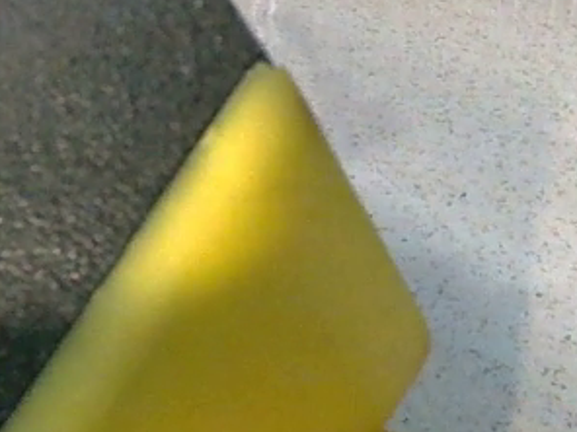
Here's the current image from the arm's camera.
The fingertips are 22.0 cm off the table.
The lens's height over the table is 30.4 cm.
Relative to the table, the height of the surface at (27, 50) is 28.1 cm.
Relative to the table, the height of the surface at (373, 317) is 25.5 cm.
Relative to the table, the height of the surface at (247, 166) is 27.3 cm.
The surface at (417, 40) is 0.0 cm above the table.
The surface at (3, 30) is 28.3 cm above the table.
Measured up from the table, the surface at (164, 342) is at 26.4 cm.
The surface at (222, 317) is 26.4 cm above the table.
